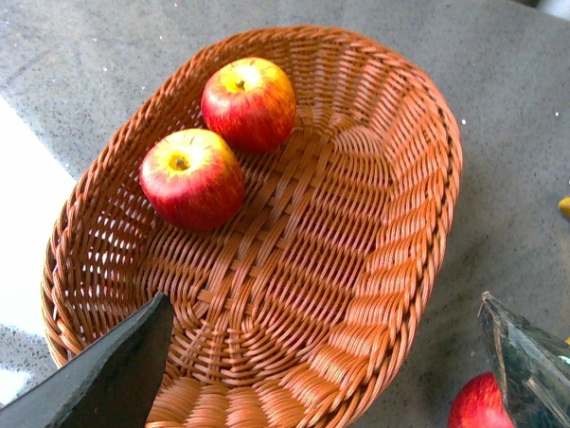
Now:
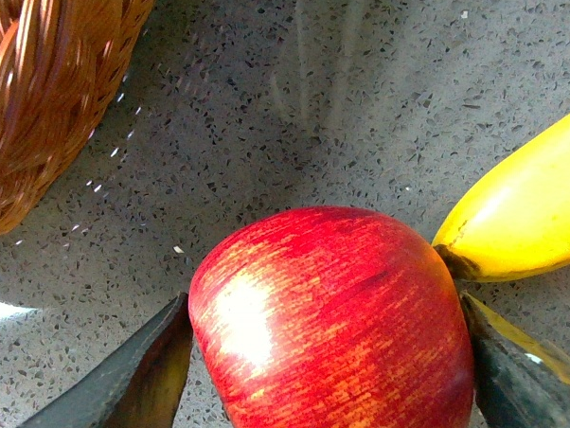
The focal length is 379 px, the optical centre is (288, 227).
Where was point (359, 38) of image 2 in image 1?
[468, 291]
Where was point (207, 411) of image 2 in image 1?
out of view
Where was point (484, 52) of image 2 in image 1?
[525, 302]
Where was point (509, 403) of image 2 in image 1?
on the gripper
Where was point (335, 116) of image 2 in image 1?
[463, 329]
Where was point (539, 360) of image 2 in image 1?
on the gripper
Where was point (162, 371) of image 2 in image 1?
on the gripper
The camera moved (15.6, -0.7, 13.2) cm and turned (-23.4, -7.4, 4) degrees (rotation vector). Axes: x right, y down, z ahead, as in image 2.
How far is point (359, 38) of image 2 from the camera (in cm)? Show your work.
In image 1: (468, 291)
Lens distortion: small
Corrected for the turn = (468, 291) rotated by (23.4, 7.4, -4) degrees = (537, 116)
Disparity in x = 537 - 359 = 178 px
Pixels from centre = 537 - 288 = 249 px
Depth = (focal length * move right - pixels from centre * move ahead) / disparity = (379 * 15.6 - 249 * 13.2) / 178 = (5912.4 - 3286.8) / 178 = 2625.6 / 178 = 14.8 cm
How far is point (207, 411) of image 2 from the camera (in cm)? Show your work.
In image 1: out of view, so can't triangulate
Depth by eye ≈ 14.4 cm
